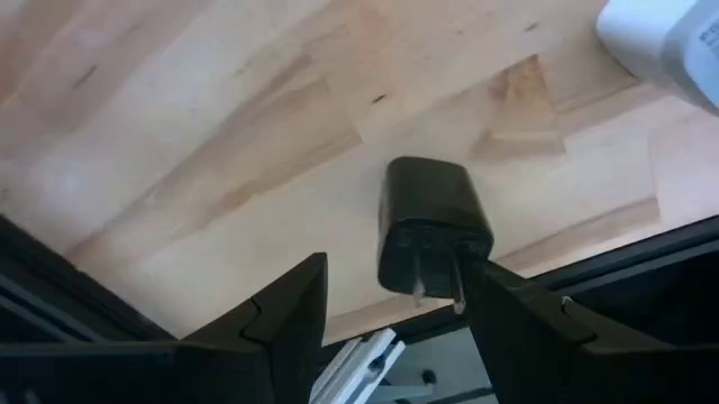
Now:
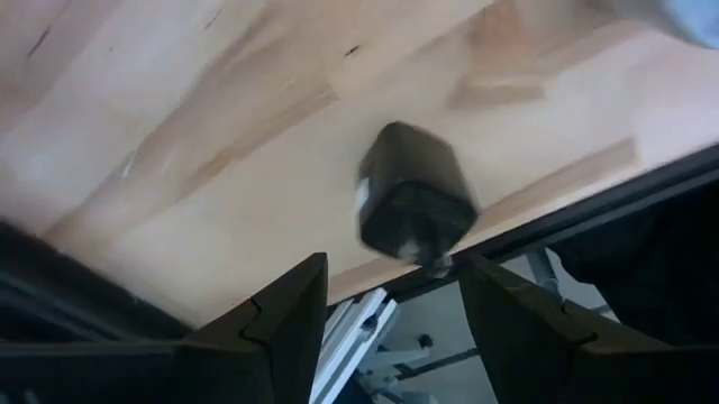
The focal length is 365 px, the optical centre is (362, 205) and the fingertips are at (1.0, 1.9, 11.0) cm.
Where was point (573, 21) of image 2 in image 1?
[596, 83]
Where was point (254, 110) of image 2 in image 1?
[279, 149]
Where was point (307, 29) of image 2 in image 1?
[337, 77]
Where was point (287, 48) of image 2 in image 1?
[316, 94]
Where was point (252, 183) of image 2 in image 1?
[272, 217]
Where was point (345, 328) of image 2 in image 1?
[351, 367]
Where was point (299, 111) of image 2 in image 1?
[324, 152]
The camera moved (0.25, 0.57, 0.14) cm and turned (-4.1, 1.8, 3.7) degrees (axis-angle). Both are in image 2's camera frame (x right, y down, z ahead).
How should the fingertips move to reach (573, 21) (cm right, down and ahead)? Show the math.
In image 1: (596, 83)
Lens distortion: small
With the camera's turn undone = (596, 83) rotated by (4.1, -1.8, -3.7) degrees = (577, 41)
Parallax in y = 41 - 21 = 20 px
Pixels from centre = 41 - 205 = -164 px
Depth = (focal length · move down - pixels from centre · move ahead) / parallax = (365 · 0.57 - (-164) · 0.14) / 20 = (208.05 - (-22.96)) / 20 = 231.01 / 20 = 11.6 cm
Right of the camera = (x - centre x) · depth / focal length = (573 - 362) · 11.6 / 365 = 6.7 cm
Down from the camera = (y - centre y) · depth / focal length = (21 - 205) · 11.6 / 365 = -5.8 cm
Offset = (right, down, depth) - fingertips = (6.7, -5.8, 11.6) - (1.0, 1.9, 11.0) = (5.7, -7.7, 0.6) cm
If I closed now, would that point be between the fingertips? no
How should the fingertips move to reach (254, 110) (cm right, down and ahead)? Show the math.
In image 1: (279, 149)
Lens distortion: small
With the camera's turn undone = (279, 149) rotated by (4.1, -1.8, -3.7) degrees = (261, 127)
Parallax in y = 127 - 110 = 17 px
Pixels from centre = 127 - 205 = -78 px
Depth = (focal length · move down - pixels from centre · move ahead) / parallax = (365 · 0.57 - (-78) · 0.14) / 17 = (208.05 - (-10.92)) / 17 = 218.97 / 17 = 12.9 cm
Right of the camera = (x - centre x) · depth / focal length = (254 - 362) · 12.9 / 365 = -3.8 cm
Down from the camera = (y - centre y) · depth / focal length = (110 - 205) · 12.9 / 365 = -3.4 cm
Offset = (right, down, depth) - fingertips = (-3.8, -3.4, 12.9) - (1.0, 1.9, 11.0) = (-4.8, -5.3, 1.9) cm
If I closed now, would that point be between the fingertips? no
